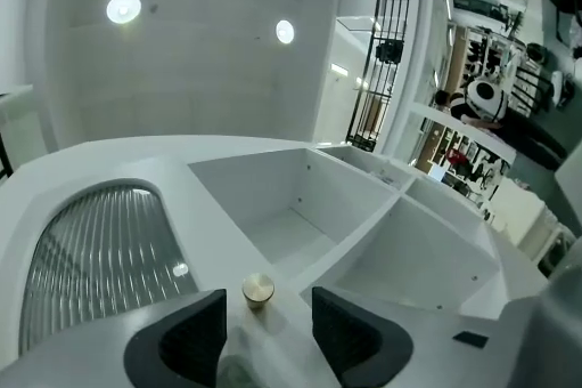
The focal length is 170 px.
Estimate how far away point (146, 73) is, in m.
2.79
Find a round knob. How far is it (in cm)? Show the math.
Location: (256, 291)
Edge pixels: (245, 296), (273, 282)
Size in the image = √((273 - 245)² + (296 - 282)²) = 31 px
Actual size ≈ 2.0 cm
Distance from the camera = focal length × actual size / size in the image = 170 × 2.0 / 31 = 11.0 cm
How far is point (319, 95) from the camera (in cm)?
466.2
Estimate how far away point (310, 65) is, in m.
4.22
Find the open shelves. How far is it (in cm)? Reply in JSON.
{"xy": [289, 208], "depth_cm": 69.6}
